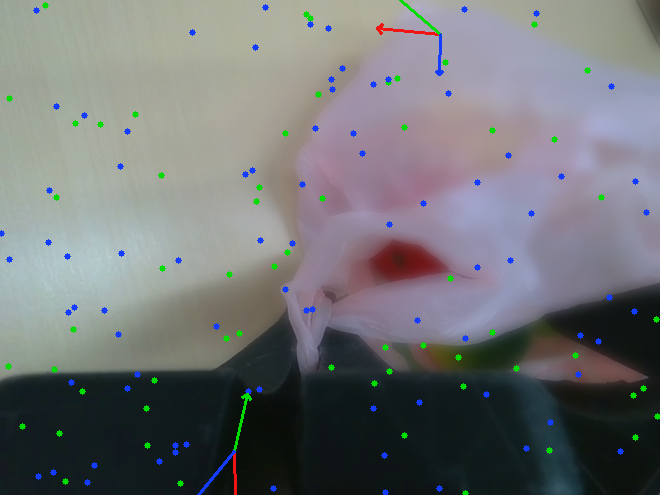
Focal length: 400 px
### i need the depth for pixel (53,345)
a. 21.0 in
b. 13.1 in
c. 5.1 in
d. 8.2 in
d

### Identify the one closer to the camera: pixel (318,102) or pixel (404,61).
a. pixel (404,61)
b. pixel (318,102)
a

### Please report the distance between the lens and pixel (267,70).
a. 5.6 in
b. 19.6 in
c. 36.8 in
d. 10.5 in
d

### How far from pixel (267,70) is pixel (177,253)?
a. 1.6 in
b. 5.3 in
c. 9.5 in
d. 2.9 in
b

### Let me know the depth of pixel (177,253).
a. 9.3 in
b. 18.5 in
a

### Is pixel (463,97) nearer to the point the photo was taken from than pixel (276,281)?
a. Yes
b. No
a

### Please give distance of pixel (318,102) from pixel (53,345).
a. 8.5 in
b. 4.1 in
a

